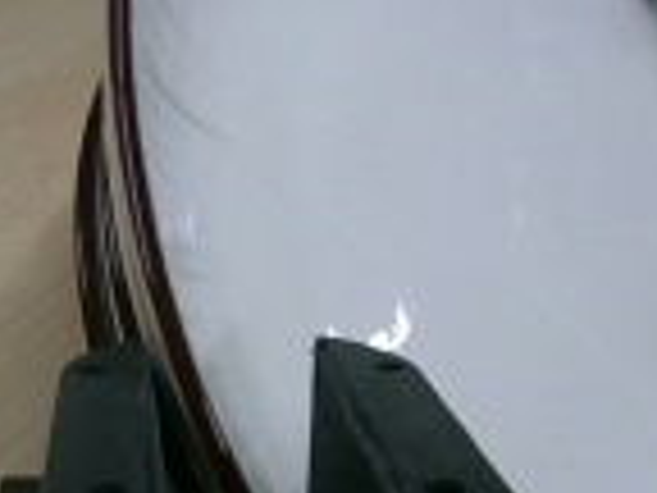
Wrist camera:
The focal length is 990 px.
Input: Nearer to camera: the top plate at x=609, y=248, or the spot at x=362, y=134?
Output: the spot at x=362, y=134
Input: What's the depth of the spot at x=79, y=102 in this frame?
Output: approx. 18.6 cm
Input: Which of the spot at x=563, y=84 and the spot at x=34, y=294 is at the greater distance from the camera?
Output: the spot at x=563, y=84
Input: How far into the scene is the spot at x=449, y=162, counting from the camera?
Output: approx. 17.9 cm
Input: the spot at x=449, y=139 further than 9 cm from cam
(Y/N)
Output: Y
Input: What's the camera depth reading for the spot at x=312, y=66?
Output: approx. 16.2 cm
